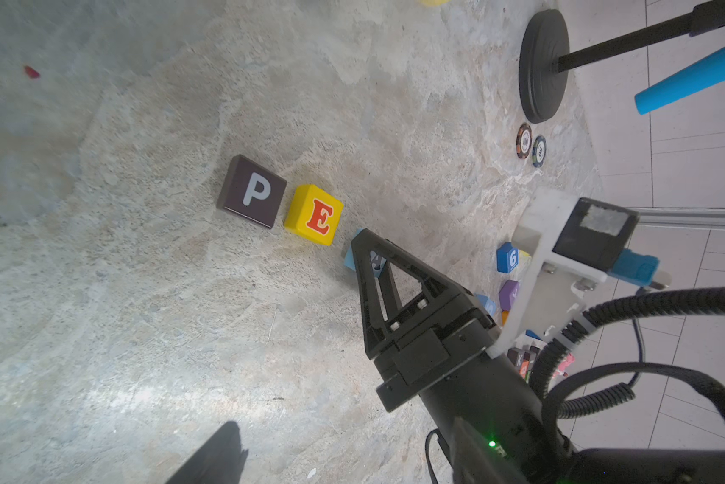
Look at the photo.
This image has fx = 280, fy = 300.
1. Looking at the image, how far left or right of the fingertips is the cube at <502, 266>? A rough figure will do.
Right: 206 mm
2. Follow the gripper's pointing line: does it get within 29 mm of the block at <313, 218>?
Nope
3. How much does the wrist need to advance for the fingertips to be even with the cube at <502, 266>? A rough figure will do.
278 mm
